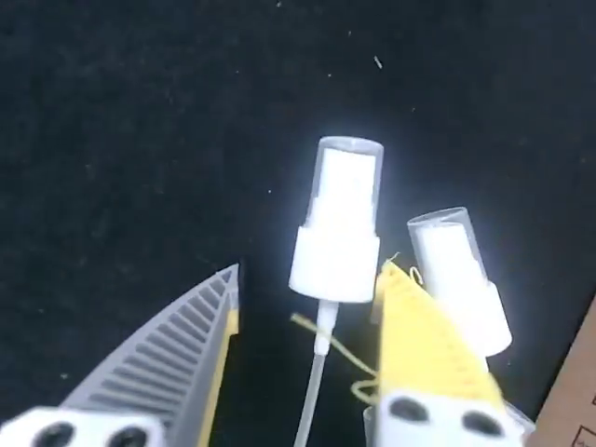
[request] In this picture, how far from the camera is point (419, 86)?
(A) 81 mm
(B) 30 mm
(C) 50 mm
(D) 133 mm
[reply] D
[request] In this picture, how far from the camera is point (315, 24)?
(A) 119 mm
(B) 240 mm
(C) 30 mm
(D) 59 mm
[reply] A
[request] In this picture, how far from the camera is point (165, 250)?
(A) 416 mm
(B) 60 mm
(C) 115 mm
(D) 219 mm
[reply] C
